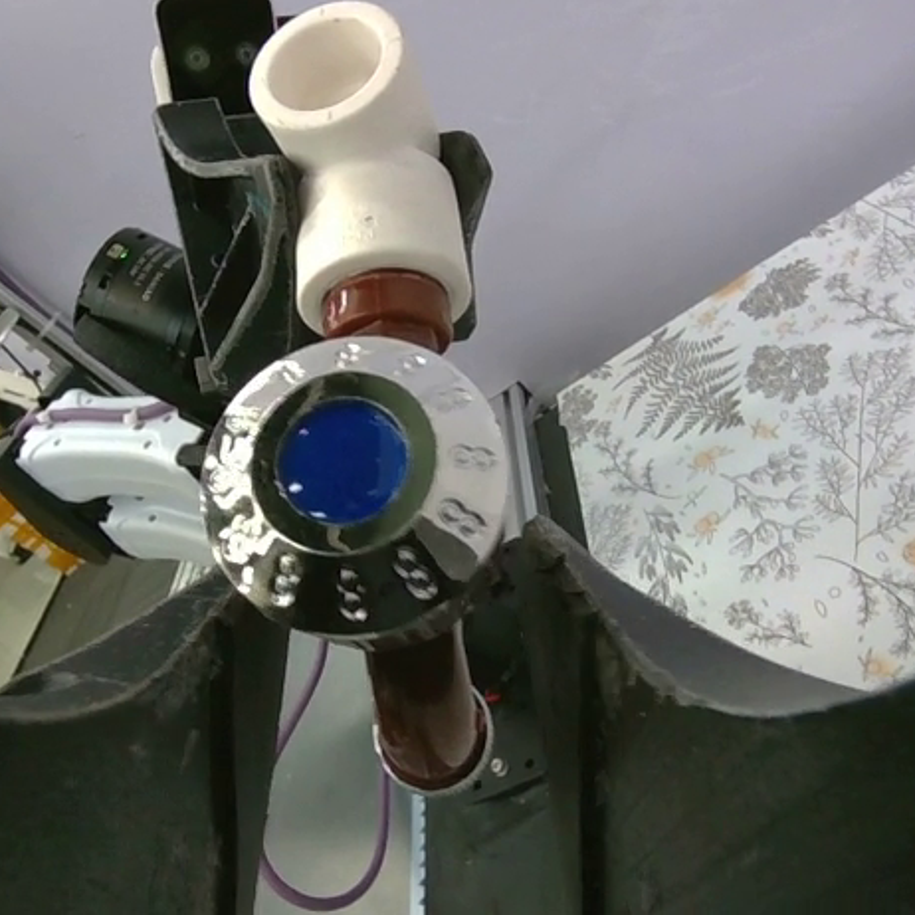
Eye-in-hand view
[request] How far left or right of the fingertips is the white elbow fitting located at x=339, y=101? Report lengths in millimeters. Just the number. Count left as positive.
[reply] +15
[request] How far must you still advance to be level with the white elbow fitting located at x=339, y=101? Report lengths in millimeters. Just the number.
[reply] 90
